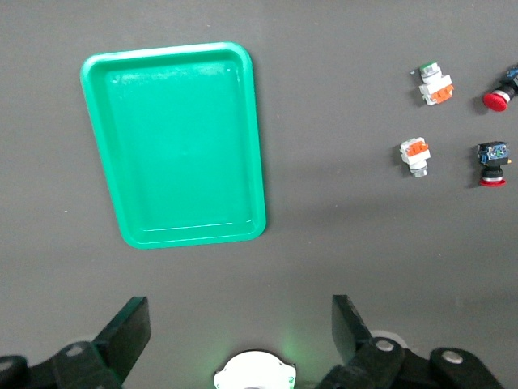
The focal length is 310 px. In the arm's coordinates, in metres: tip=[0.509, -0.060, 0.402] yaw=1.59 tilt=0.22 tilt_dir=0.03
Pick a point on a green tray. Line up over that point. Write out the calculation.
Green tray: at (173, 115)
Spot straight below the gripper: (253, 166)
Gap right in the image: about -0.131 m
Gap up in the image: about 0.085 m
Image right, in the arm's axes = (cos(yaw), sin(yaw)) = (cos(1.59), sin(1.59)) = (-0.019, 1.000)
Image up, in the arm's axes = (-sin(yaw), cos(yaw)) = (-1.000, -0.019)
Move = gap right * image right + gap up * image up = -0.131 * (-0.019, 1.000) + 0.085 * (-1.000, -0.019) = (-0.083, -0.133) m
Target = tip + move = (0.509, -0.060) + (-0.083, -0.133) = (0.426, -0.193) m
Distance to move = sqrt((-0.083)^2 + (-0.133)^2) = 0.157 m
Lined up before the move (within 0.02 m)? 0.157 >= 0.02, so no
